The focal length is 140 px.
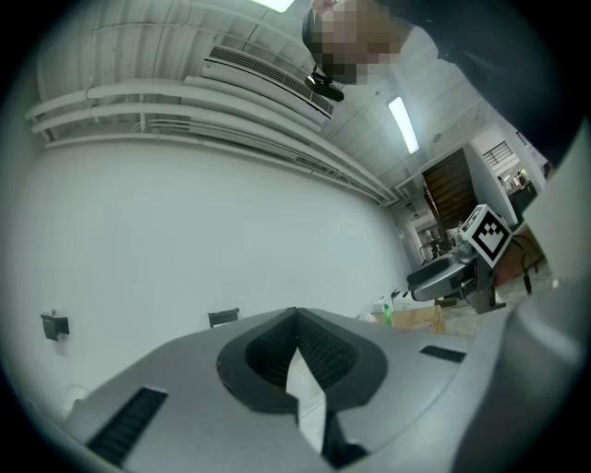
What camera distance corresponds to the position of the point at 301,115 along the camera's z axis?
1324mm

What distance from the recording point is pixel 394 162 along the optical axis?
2.623 m

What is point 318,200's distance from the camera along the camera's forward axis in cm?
190.1

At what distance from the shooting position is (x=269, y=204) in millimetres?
1342

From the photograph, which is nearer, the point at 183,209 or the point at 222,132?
the point at 183,209

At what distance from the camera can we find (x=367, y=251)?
2095 mm

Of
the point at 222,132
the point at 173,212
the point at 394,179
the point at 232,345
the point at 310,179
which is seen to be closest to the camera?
the point at 232,345

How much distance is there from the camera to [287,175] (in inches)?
68.93

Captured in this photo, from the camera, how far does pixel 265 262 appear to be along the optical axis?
41.59 inches

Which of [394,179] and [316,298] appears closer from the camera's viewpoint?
[316,298]

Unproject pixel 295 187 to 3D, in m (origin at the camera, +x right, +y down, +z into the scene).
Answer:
(-0.002, -0.671, 1.744)

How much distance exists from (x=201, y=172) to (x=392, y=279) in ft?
10.728

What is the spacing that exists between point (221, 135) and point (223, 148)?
14.6 centimetres

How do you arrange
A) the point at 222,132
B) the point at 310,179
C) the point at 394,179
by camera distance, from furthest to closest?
1. the point at 394,179
2. the point at 310,179
3. the point at 222,132

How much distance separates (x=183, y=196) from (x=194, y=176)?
0.763 feet

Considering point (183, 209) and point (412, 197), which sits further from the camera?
point (412, 197)

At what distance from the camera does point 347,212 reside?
2281 mm

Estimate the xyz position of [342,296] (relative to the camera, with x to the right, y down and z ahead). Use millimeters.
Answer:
(487, 613, 1365)

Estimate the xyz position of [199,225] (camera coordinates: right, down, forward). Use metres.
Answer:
(-0.688, -0.089, 0.874)

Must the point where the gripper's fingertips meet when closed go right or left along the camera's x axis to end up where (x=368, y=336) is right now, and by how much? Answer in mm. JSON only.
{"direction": "right", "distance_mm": 33}

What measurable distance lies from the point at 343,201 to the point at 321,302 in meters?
1.814

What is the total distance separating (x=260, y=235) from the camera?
3.745 ft

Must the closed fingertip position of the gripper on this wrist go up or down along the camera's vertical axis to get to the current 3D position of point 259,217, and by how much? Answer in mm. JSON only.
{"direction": "up", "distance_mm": 240}

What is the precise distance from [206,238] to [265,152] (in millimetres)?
1352

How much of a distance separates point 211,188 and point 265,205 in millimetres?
509

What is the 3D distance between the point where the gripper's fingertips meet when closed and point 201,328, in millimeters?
895

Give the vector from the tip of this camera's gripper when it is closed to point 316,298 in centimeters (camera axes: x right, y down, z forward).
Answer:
(17.2, 49.0, 106.6)
